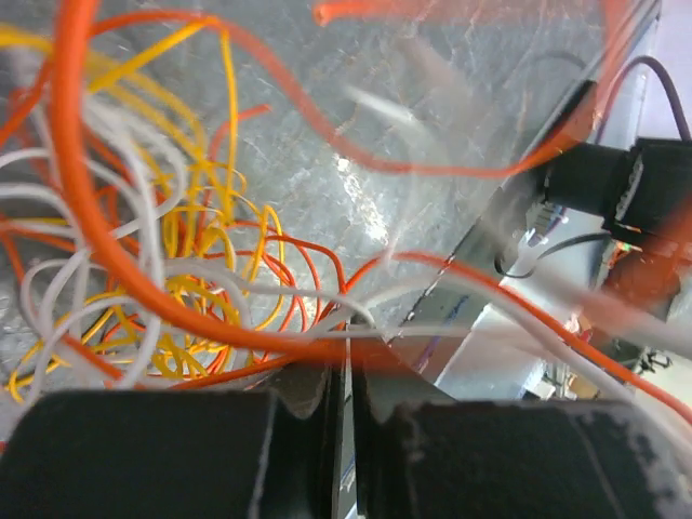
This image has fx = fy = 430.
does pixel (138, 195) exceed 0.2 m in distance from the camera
no

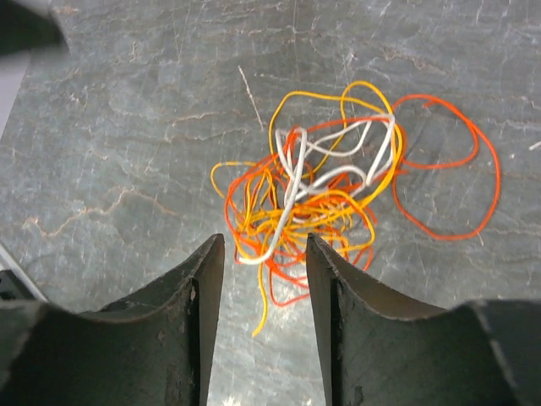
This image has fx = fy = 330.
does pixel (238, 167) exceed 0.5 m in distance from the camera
no

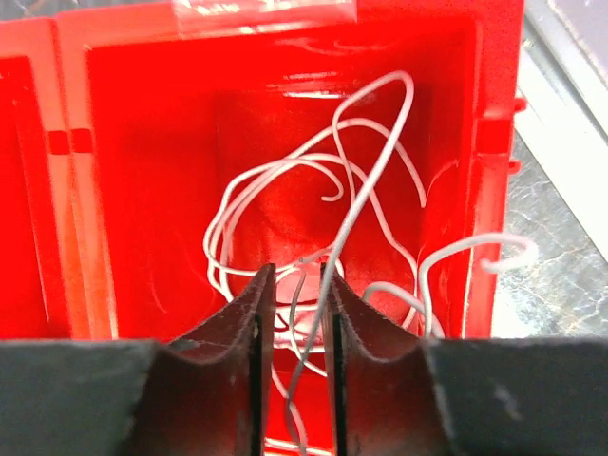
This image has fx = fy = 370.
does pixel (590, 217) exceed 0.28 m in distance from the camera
no

